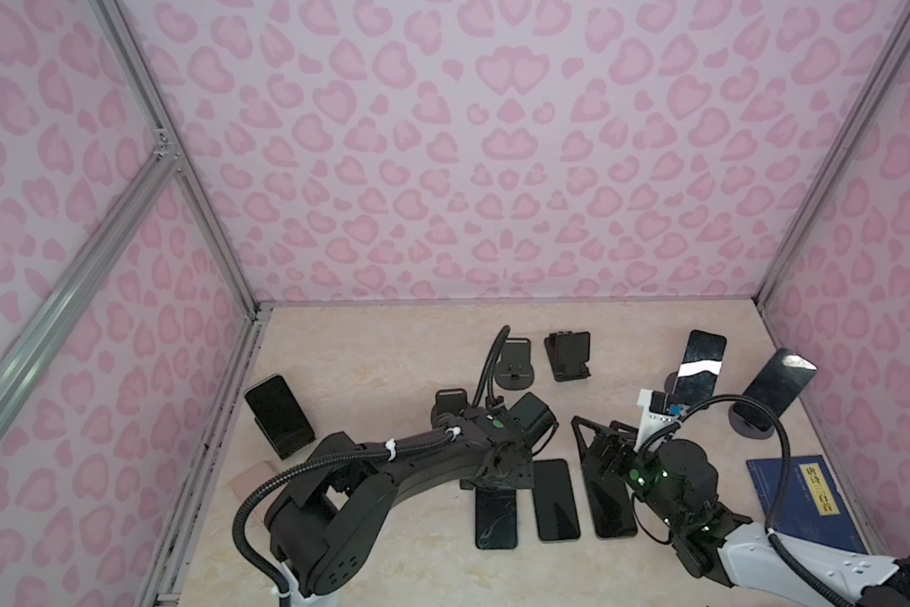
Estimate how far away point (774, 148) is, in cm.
99.1
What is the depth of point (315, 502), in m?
0.523
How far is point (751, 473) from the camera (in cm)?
96.1
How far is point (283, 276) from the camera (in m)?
1.204
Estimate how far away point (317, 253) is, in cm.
115.3
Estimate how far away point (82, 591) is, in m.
0.757
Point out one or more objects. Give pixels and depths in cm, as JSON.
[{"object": "black phone", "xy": [555, 496], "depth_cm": 92.9}, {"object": "black phone left side", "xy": [278, 416], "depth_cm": 92.3}, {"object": "round stand", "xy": [743, 427], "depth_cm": 102.6}, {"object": "black phone", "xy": [779, 382], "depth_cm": 94.2}, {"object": "black phone", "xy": [700, 363], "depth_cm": 102.7}]
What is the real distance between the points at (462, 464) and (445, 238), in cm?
63.1
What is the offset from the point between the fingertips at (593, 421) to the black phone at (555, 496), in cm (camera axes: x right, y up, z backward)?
-5.1, -14.0, -7.3
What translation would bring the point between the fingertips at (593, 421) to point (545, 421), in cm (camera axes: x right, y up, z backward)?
-8.8, 1.3, 9.5
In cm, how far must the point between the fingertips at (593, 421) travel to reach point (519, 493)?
18.6
